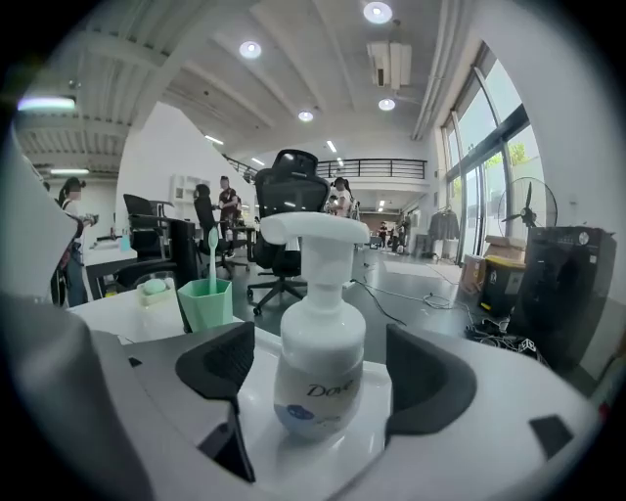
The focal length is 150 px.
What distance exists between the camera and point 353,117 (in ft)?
15.794

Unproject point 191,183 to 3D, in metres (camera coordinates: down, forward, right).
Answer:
(-1.789, 2.878, -3.188)

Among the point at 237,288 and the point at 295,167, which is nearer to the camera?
the point at 295,167

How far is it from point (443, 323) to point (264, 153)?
903.6 centimetres

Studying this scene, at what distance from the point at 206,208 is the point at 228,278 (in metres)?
0.907

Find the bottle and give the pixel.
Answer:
(319,357)

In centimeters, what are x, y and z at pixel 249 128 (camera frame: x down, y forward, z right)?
(-611.2, 558.2, -327.0)

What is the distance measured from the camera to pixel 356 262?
3.125 meters

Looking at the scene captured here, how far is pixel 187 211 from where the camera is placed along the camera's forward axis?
296.7 cm

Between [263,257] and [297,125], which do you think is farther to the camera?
[297,125]

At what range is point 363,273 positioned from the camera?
7.807 ft

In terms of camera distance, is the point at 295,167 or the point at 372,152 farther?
the point at 372,152

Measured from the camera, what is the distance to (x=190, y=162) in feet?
8.901

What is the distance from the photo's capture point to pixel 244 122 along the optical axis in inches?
200.35

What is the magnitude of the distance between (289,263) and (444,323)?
1.408 meters

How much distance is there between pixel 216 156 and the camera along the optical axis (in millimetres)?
3390

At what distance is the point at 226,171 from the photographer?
151.60 inches

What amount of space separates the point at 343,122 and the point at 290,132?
8.366ft
